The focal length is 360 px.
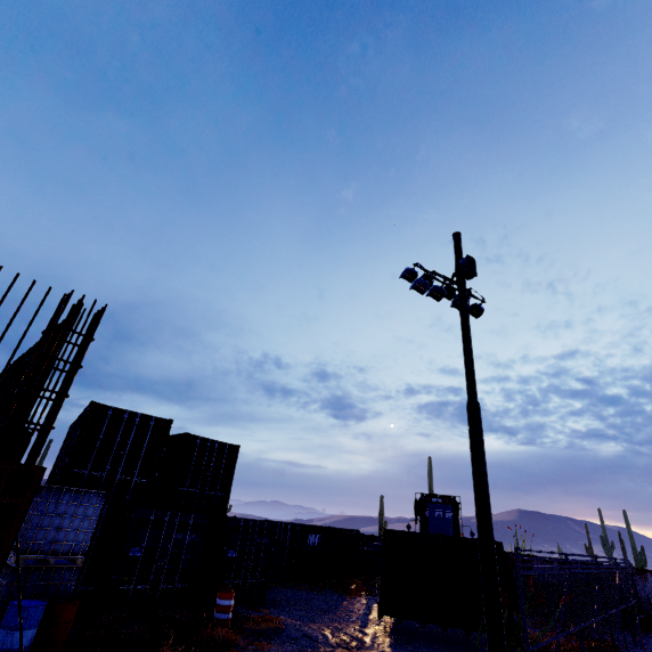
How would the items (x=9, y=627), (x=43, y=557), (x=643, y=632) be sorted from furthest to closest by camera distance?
(x=643, y=632) → (x=43, y=557) → (x=9, y=627)

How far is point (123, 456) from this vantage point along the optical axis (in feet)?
35.5

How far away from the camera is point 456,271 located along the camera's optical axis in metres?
11.3

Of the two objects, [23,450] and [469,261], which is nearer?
[23,450]

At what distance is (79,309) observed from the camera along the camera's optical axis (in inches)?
256

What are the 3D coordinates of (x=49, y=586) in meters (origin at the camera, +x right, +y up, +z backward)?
(-5.43, -5.12, -7.21)

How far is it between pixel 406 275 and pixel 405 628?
11456 mm

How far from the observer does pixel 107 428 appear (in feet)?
35.4

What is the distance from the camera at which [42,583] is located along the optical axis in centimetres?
713

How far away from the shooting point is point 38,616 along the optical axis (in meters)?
6.26

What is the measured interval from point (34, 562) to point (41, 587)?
64 cm

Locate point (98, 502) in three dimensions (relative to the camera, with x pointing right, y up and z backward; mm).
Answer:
(-5049, -3911, -8137)

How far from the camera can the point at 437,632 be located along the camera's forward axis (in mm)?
11922

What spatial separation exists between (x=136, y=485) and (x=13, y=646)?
489cm

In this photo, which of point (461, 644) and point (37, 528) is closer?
point (37, 528)

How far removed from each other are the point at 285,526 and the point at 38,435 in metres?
16.7

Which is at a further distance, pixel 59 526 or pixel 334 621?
pixel 334 621

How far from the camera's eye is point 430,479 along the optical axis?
3522 cm

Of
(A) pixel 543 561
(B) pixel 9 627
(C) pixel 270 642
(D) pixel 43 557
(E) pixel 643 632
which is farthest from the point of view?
(A) pixel 543 561

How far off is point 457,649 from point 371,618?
316cm

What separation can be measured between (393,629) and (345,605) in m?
3.52

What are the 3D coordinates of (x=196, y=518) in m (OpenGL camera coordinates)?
(-4.04, -6.02, -11.48)

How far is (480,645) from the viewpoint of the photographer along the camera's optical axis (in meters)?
10.9
